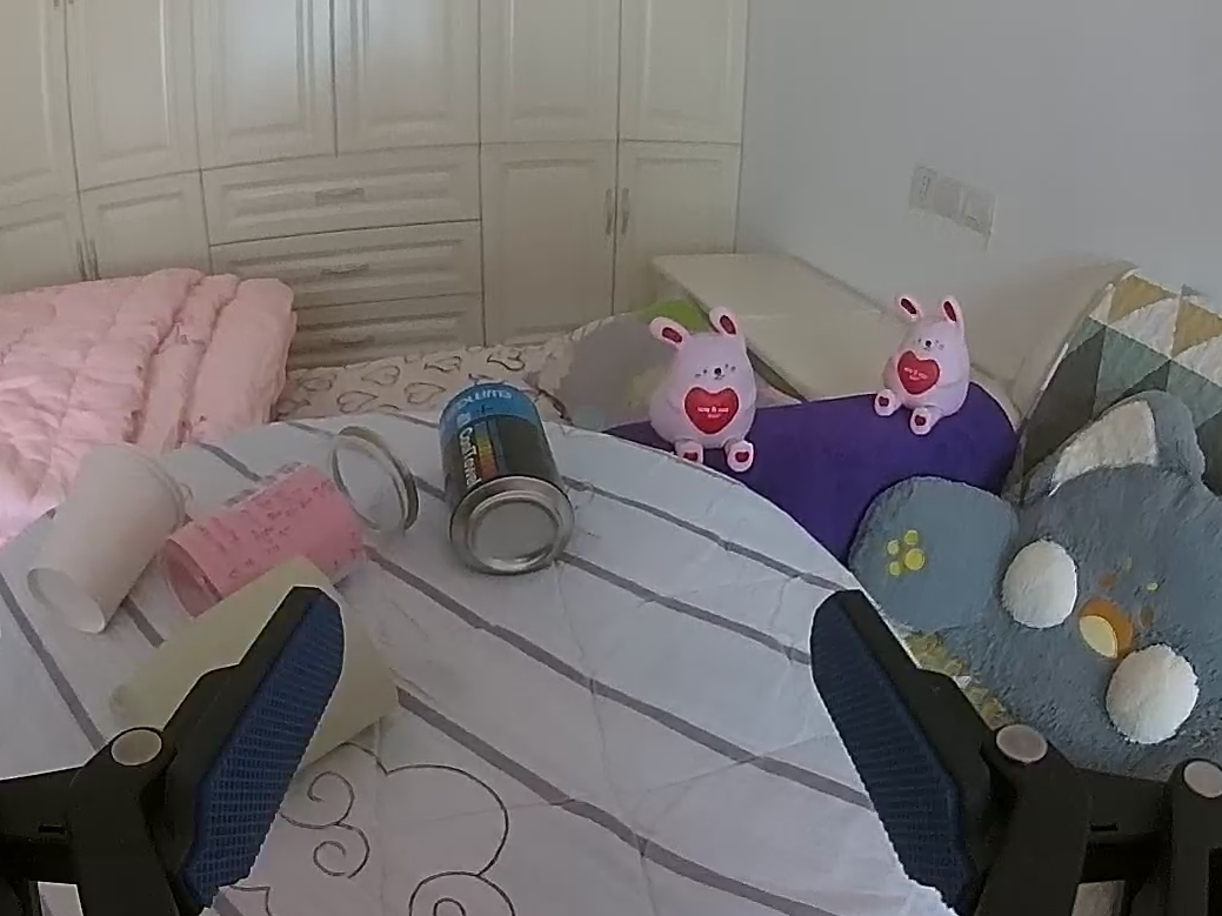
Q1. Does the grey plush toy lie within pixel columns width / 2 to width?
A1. Yes.

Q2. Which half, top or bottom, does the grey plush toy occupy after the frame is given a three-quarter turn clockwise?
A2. Top.

